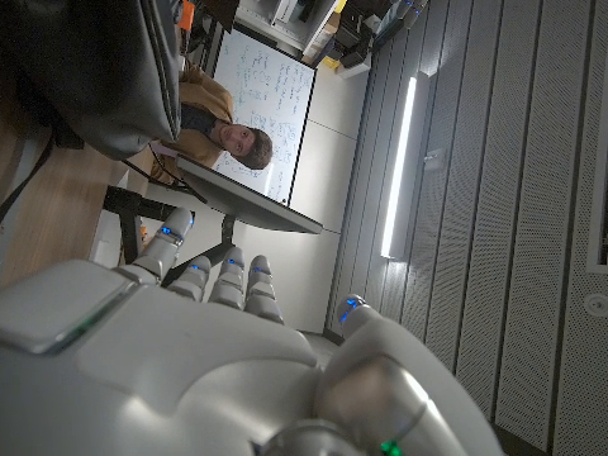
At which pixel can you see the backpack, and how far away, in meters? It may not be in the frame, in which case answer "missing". (96, 76), 0.18 meters
